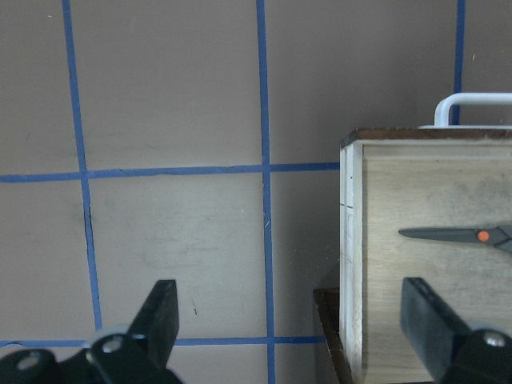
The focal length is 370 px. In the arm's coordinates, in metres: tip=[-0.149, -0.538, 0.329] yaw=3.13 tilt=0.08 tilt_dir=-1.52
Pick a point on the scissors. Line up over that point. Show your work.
Scissors: at (498, 236)
Where the gripper would land: (278, 187)
Offset right in the picture ≈ 0.214 m
Offset up in the picture ≈ -0.037 m
Picture right, in the arm's axes = (cos(yaw), sin(yaw)) = (cos(3.13), sin(3.13)) = (-1.000, 0.012)
Picture up, in the arm's axes = (-sin(yaw), cos(yaw)) = (-0.012, -1.000)
Move = offset right × picture right + offset up × picture up = 0.214 × (-1.000, 0.012) + (-0.037) × (-0.012, -1.000) = (-0.214, 0.040) m
Target = tip + move = (-0.149, -0.538) + (-0.214, 0.040) = (-0.363, -0.498) m
Length of the move = √((-0.214)² + 0.040²) = 0.218 m
Lined up already (within 0.02 m)? 0.218 ≥ 0.02, so no
